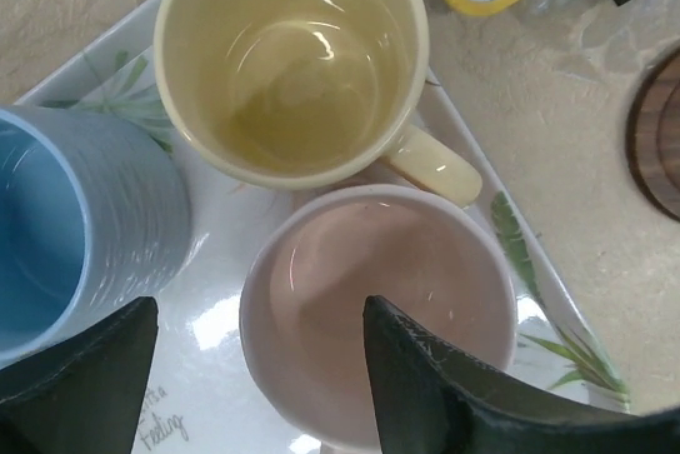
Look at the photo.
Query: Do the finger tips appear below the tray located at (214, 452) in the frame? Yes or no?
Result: No
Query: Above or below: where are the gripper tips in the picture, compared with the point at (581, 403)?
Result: Above
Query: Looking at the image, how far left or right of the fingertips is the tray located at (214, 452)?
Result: 31 mm left
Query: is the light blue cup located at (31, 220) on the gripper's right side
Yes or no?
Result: No
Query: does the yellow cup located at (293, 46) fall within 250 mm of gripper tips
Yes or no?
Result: Yes
